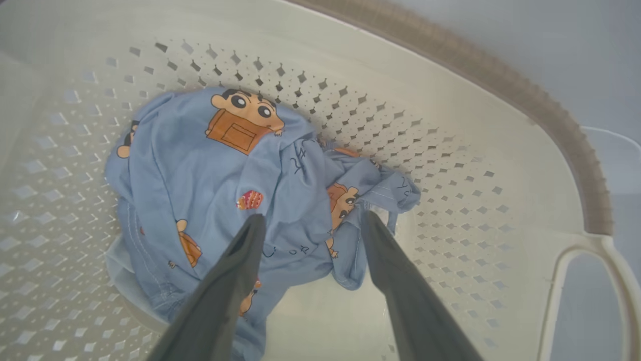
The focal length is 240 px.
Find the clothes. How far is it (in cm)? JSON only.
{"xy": [200, 171], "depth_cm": 16.1}
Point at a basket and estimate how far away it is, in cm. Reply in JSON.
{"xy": [450, 145], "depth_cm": 15.1}
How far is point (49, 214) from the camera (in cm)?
12.3
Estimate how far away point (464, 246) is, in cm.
17.7
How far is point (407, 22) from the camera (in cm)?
9.8
